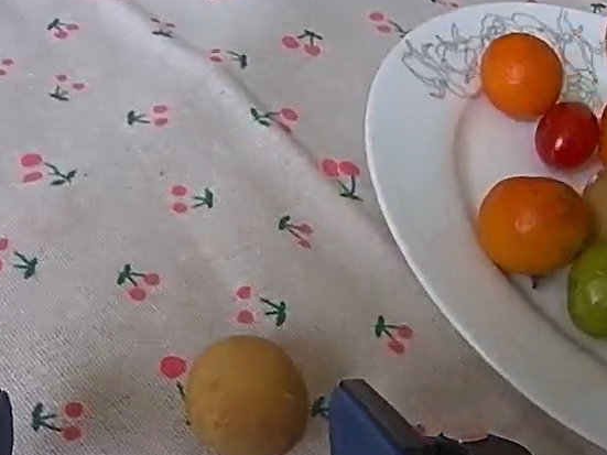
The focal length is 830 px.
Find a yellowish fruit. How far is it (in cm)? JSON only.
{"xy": [246, 397], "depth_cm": 16.9}
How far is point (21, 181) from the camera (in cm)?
23.1
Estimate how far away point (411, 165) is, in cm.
23.4
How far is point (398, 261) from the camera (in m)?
0.225
